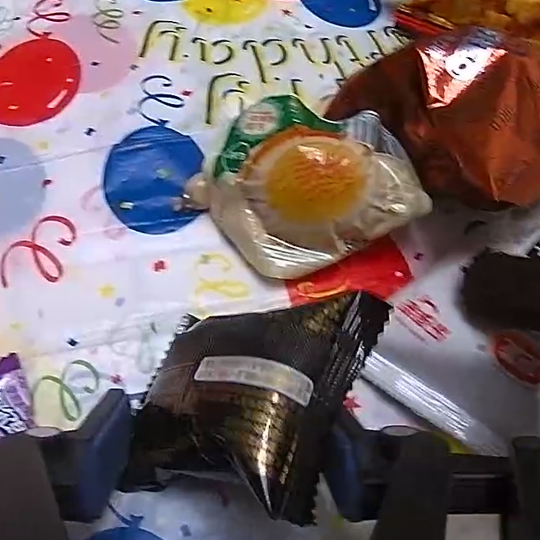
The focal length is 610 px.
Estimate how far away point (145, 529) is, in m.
0.15
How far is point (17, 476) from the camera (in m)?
0.08
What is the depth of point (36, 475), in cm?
8.5
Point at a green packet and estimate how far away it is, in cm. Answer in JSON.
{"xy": [300, 189], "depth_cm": 17.8}
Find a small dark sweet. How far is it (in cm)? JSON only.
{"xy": [247, 392], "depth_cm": 12.0}
